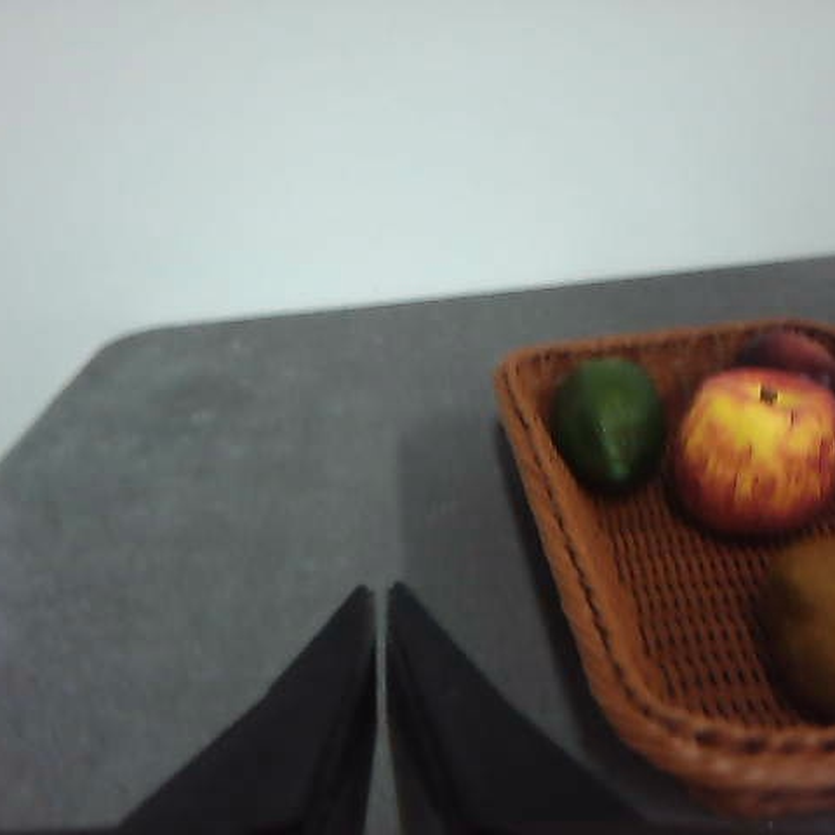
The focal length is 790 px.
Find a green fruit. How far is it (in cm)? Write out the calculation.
Pixel: (609, 425)
Opposite edges: (554, 424), (663, 424)
Apparent span = 663 - 554 = 109 px
Physical span ≈ 5.2 cm
Distance = focal length · physical span / apparent span = 790 · 5.2 / 109 = 37.7 cm
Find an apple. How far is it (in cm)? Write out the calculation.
Pixel: (761, 442)
Opposite edges: (761, 369), (761, 533)
Apparent span = 533 - 369 = 164 px
Physical span ≈ 7.4 cm
Distance = focal length · physical span / apparent span = 790 · 7.4 / 164 = 35.6 cm
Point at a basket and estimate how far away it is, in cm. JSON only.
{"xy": [660, 592], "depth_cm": 33.8}
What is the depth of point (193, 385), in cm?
61.7
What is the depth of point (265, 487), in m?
0.464
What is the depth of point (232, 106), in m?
0.657
